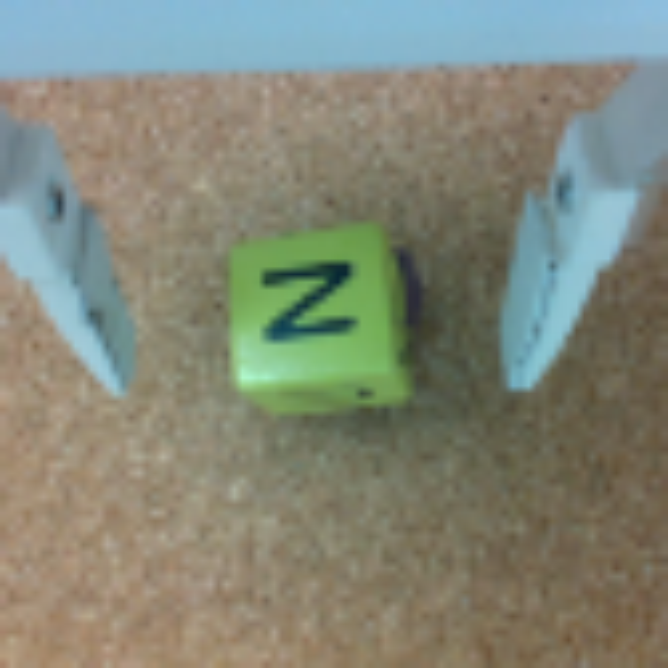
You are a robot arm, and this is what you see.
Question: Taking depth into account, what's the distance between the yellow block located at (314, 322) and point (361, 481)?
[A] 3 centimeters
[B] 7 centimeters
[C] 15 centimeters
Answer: B

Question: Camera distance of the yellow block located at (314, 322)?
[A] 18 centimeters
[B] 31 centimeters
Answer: A

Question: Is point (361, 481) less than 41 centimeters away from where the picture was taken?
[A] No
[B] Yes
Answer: B

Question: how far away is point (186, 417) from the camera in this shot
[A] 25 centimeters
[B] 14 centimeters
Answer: A

